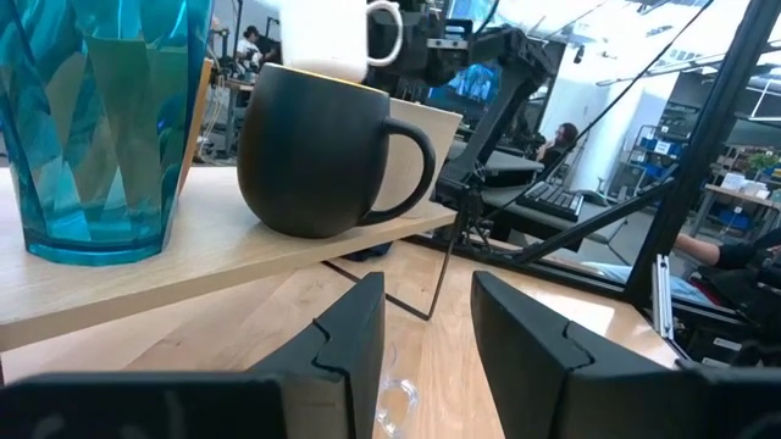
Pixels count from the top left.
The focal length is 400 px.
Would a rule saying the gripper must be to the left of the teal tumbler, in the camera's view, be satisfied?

No

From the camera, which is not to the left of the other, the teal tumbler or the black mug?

The black mug

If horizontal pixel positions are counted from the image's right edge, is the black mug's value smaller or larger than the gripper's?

Larger

